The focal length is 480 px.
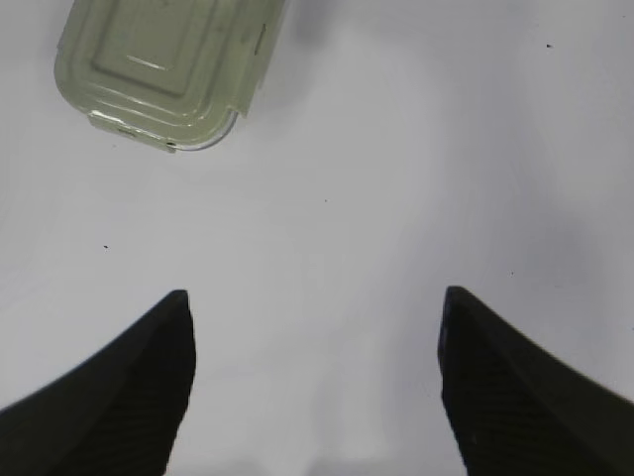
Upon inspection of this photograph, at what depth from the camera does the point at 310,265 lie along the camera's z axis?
12.43 inches

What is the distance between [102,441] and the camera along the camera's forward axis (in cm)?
7.1

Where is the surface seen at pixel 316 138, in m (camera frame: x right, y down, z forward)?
(-0.002, -0.053, 0.317)

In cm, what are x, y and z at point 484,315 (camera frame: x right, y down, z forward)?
(3.5, 2.0, 10.2)

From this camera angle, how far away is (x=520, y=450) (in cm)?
7.8

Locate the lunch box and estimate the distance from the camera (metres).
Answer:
(163,68), 0.261 metres

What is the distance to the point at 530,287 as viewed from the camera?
31.2 cm

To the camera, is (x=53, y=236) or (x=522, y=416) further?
(x=53, y=236)

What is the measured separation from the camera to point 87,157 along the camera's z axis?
32.0 centimetres

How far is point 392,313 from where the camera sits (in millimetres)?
314

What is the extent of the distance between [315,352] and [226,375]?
2.35 inches

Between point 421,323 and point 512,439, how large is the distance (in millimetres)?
237

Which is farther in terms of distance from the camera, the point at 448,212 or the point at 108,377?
the point at 448,212

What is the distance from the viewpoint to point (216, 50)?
25.9 centimetres

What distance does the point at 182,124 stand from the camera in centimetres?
26.0

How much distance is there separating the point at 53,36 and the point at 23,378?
224mm

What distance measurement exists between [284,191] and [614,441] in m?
0.27
